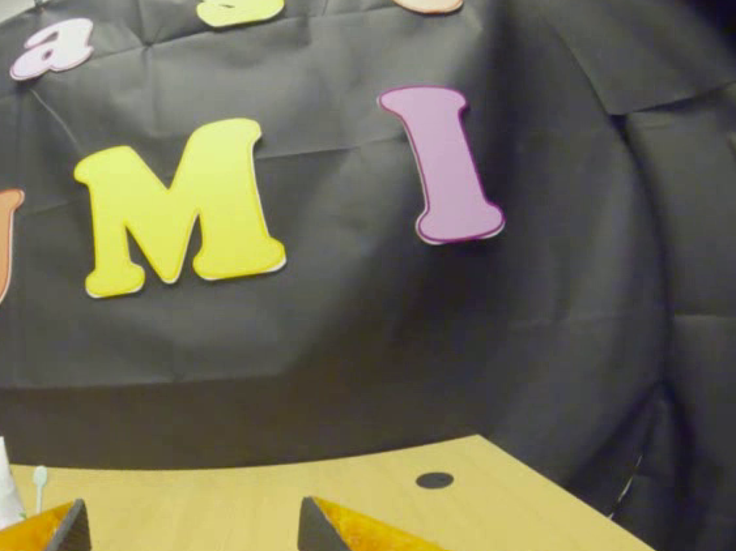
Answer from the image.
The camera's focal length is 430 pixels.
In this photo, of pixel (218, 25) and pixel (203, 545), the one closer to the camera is pixel (203, 545).
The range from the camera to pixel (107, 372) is 53 cm.
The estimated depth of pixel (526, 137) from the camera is 68 cm.
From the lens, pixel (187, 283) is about 59 cm away.
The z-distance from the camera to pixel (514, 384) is 63 cm.
